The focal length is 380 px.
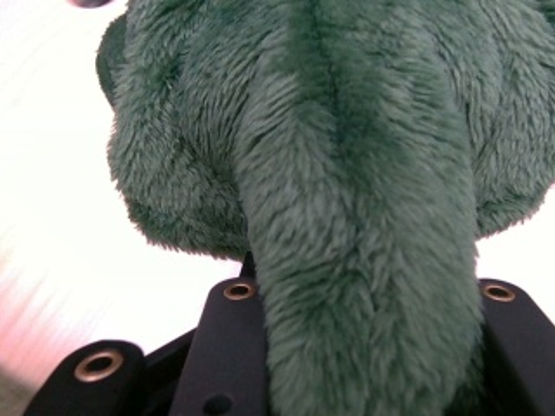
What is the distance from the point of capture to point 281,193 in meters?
0.07

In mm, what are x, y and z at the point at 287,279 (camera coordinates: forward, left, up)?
(66, -2, -13)

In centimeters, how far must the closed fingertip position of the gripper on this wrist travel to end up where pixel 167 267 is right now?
18.2

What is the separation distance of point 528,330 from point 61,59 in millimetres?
398

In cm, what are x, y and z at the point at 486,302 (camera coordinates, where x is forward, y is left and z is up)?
(7.1, -4.2, -1.9)

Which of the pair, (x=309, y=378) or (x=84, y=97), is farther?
(x=84, y=97)

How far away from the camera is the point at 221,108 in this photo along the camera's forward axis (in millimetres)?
76

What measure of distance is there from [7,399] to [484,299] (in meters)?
0.27

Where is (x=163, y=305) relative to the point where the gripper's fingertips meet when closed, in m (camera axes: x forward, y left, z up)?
(0.142, 0.094, -0.057)

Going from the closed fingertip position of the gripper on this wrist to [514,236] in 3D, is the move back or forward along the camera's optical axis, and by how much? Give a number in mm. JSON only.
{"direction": "forward", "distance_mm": 142}

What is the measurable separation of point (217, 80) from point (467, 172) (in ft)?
0.17

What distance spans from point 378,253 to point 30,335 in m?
0.27

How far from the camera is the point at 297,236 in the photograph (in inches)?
2.58

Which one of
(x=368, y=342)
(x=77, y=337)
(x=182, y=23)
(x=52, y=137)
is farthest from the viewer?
(x=52, y=137)

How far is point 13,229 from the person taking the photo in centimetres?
28.4

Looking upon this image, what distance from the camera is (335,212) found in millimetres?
64

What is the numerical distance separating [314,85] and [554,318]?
258mm

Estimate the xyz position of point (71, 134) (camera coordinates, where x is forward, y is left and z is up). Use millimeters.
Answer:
(314, 162, 59)

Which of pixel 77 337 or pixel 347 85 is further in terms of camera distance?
pixel 77 337

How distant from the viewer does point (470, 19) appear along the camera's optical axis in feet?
0.23

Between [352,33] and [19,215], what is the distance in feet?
0.98

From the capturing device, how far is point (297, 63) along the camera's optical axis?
0.07 metres

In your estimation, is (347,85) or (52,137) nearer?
(347,85)

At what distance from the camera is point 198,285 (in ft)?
0.84

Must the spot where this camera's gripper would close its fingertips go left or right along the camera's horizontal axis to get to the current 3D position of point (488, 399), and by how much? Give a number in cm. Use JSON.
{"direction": "right", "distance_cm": 1.7}

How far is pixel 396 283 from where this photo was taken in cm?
6.0

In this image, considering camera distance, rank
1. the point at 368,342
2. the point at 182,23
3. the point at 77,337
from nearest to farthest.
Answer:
the point at 368,342
the point at 182,23
the point at 77,337
